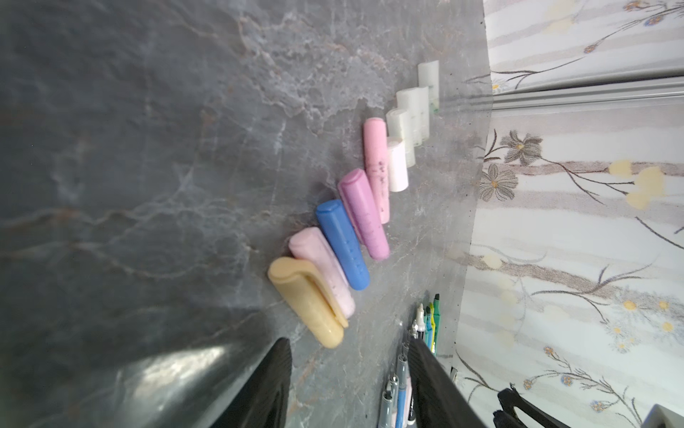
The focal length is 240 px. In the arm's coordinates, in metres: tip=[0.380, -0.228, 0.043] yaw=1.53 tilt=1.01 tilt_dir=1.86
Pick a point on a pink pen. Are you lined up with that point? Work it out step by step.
Pink pen: at (355, 188)
Going straight down, the gripper lands at: (308, 330)
Gap right in the picture ≈ 0.027 m
Gap up in the picture ≈ 0.056 m
Picture right, in the arm's axes = (cos(yaw), sin(yaw)) = (cos(1.53), sin(1.53)) = (0.041, 0.999)
Picture up, in the arm's axes = (-sin(yaw), cos(yaw)) = (-0.999, 0.041)
Move = gap right × picture right + gap up × picture up = 0.027 × (0.041, 0.999) + 0.056 × (-0.999, 0.041) = (-0.055, 0.029) m
Goal = tip + move = (0.380, -0.228) + (-0.055, 0.029) = (0.325, -0.199) m
Length of the move = √((-0.055)² + 0.029²) = 0.062 m
Lined up (within 0.02 m)? 0.062 ≥ 0.02, so no
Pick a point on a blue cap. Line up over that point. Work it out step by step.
Blue cap: at (333, 219)
Going straight down, the gripper lands at: (308, 330)
Gap right in the picture ≈ 0.015 m
Gap up in the picture ≈ 0.044 m
Picture right, in the arm's axes = (cos(yaw), sin(yaw)) = (cos(1.53), sin(1.53)) = (0.041, 0.999)
Picture up, in the arm's axes = (-sin(yaw), cos(yaw)) = (-0.999, 0.041)
Move = gap right × picture right + gap up × picture up = 0.015 × (0.041, 0.999) + 0.044 × (-0.999, 0.041) = (-0.043, 0.017) m
Goal = tip + move = (0.380, -0.228) + (-0.043, 0.017) = (0.337, -0.211) m
Length of the move = √((-0.043)² + 0.017²) = 0.046 m
Lined up before moving (within 0.02 m)? 0.046 ≥ 0.02, so no
